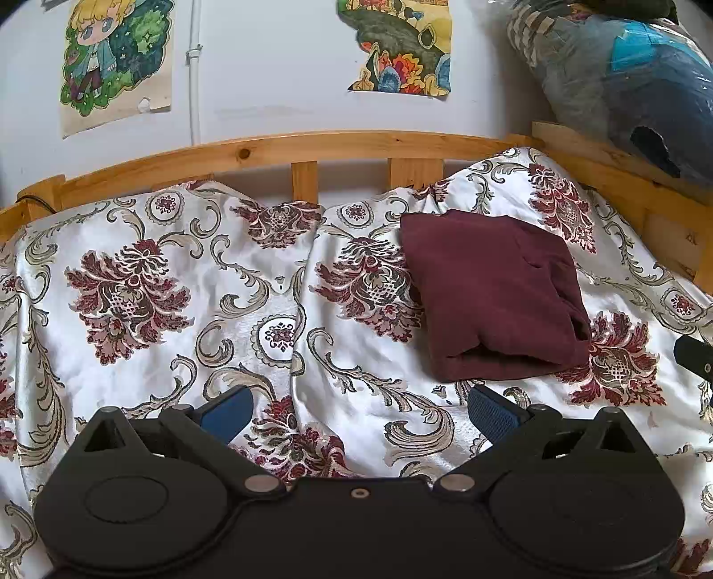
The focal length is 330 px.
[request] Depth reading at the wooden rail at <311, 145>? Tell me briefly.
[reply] Close to 54.2 cm.
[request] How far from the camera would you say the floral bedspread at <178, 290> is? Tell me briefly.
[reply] Close to 37.6 cm.
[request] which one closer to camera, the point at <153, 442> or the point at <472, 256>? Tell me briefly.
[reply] The point at <153, 442>, it seems.
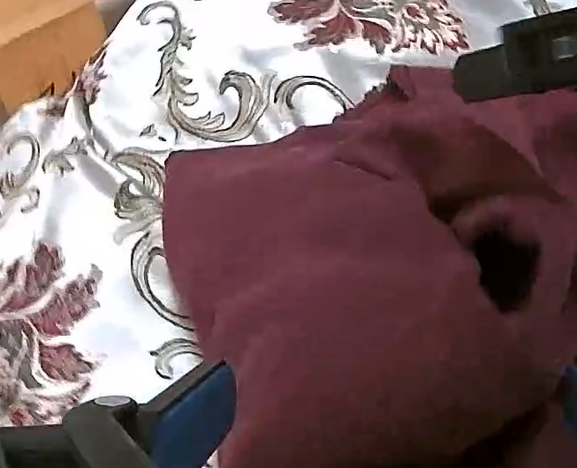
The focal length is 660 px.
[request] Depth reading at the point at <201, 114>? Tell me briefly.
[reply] Close to 45.2 cm.
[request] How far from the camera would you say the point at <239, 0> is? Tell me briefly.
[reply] Close to 48.4 cm.
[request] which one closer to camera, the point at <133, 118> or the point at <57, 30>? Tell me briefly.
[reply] The point at <133, 118>, it seems.
